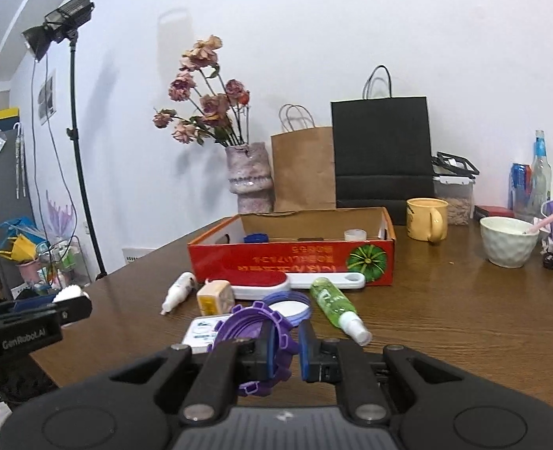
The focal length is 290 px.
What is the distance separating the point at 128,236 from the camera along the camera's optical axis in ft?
4.57

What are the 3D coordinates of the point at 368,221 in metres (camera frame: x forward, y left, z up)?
(0.598, -0.194, 0.011)

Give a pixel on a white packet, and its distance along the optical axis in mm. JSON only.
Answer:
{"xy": [203, 333], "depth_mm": 267}

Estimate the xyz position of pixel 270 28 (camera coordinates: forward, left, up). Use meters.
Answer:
(0.809, 0.026, 0.648)

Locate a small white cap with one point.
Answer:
(354, 234)

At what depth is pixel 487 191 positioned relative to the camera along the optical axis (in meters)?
0.67

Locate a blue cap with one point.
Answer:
[257,237]

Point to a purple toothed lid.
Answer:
(254, 327)

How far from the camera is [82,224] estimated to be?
1.61 metres

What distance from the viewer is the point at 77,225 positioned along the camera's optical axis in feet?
5.41

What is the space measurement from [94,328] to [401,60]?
935 millimetres

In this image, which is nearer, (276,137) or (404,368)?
(404,368)

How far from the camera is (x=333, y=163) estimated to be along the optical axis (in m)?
0.78

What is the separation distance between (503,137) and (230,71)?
880 millimetres

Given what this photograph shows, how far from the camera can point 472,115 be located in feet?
2.08

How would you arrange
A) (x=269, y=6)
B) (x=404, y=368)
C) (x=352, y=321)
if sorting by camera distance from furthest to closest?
1. (x=269, y=6)
2. (x=352, y=321)
3. (x=404, y=368)

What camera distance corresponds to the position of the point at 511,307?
281 mm

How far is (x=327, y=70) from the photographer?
2.556 feet

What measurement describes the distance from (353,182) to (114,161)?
1.18 meters

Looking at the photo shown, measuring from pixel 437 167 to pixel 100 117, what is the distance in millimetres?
1534

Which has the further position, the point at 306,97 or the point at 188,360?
the point at 306,97
